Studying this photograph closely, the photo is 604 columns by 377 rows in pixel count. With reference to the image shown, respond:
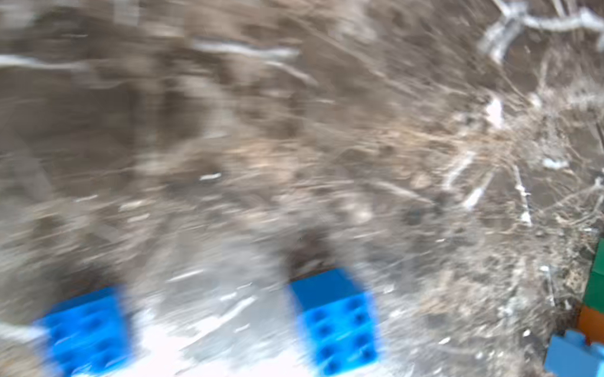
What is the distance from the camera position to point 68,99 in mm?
175

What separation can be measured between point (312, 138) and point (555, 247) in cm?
15.6

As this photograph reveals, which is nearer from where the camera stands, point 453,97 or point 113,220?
point 113,220

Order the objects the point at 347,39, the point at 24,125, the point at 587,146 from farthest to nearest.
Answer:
the point at 587,146
the point at 347,39
the point at 24,125

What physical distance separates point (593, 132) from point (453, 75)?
0.302 feet

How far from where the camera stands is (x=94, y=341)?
6.54 inches

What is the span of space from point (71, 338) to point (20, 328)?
0.036 meters

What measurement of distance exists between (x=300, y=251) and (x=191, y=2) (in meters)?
0.125

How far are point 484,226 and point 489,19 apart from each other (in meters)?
0.103

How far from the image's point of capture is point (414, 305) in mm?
222

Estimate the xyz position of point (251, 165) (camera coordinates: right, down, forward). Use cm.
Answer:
(-2.6, -1.1, 19.6)

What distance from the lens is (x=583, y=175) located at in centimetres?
23.9

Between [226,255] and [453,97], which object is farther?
[453,97]

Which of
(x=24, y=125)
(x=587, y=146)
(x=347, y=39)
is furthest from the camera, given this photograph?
(x=587, y=146)

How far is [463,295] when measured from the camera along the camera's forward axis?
228 millimetres

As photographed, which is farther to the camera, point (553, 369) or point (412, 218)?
point (553, 369)

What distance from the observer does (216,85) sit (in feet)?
0.621

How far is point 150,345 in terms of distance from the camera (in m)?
0.191

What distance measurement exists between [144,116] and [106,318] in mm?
87

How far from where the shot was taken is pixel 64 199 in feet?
0.582

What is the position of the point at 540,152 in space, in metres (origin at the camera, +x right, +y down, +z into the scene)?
(0.131, -0.018, 0.232)

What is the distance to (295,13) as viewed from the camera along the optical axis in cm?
19.5

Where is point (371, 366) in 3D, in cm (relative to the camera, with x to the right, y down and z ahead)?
(3.7, 9.2, 21.9)
